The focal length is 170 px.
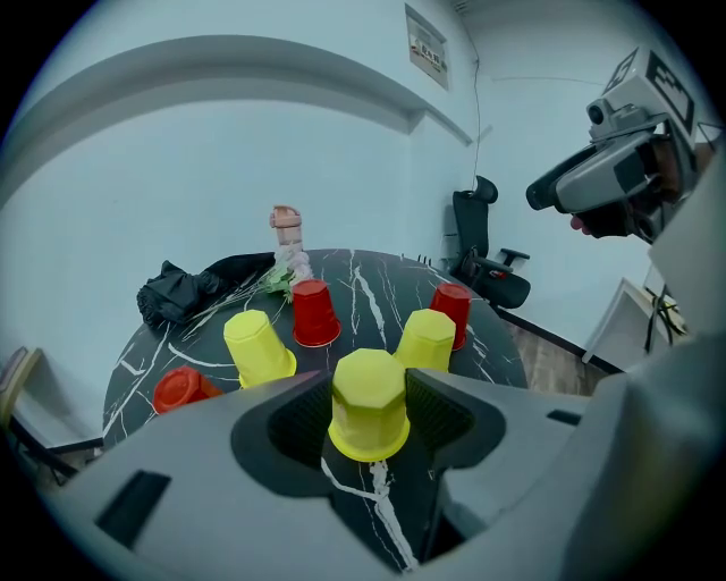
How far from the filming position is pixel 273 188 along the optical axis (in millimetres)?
536

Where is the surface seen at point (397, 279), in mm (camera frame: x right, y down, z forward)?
(82, -19, 426)

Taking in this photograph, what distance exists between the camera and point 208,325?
24.9cm

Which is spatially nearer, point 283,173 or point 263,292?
point 263,292

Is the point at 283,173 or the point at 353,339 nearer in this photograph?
the point at 353,339

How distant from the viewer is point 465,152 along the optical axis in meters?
1.036

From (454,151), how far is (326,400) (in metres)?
1.506

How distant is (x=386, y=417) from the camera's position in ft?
0.285

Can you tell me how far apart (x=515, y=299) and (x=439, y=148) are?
41.50 inches

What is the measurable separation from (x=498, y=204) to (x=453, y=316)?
4.921ft

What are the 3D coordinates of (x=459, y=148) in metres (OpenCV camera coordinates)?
(0.714, -1.050, 0.977)

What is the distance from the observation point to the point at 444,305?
0.675 feet

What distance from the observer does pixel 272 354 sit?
15.9 cm

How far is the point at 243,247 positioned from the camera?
54.4 cm

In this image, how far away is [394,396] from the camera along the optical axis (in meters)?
0.087

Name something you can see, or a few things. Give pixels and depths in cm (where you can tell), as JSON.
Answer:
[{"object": "red cup", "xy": [180, 388]}, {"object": "black office chair", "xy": [486, 255]}, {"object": "yellow cup", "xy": [258, 347], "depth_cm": 14.5}]

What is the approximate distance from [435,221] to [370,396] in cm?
123.8

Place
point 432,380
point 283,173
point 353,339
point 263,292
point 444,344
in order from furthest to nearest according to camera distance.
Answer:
1. point 283,173
2. point 263,292
3. point 353,339
4. point 444,344
5. point 432,380
